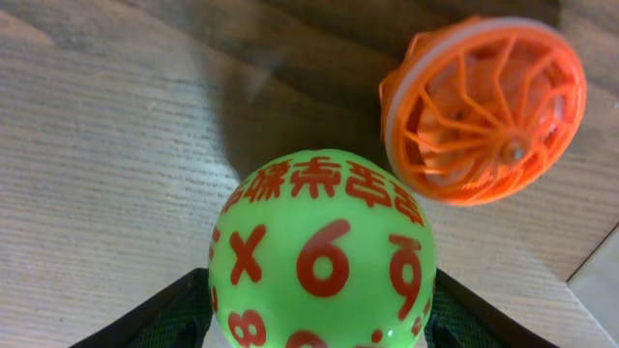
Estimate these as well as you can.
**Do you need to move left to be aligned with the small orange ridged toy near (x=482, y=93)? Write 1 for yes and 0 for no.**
0

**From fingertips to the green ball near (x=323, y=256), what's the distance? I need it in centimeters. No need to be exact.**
3 cm, roughly.

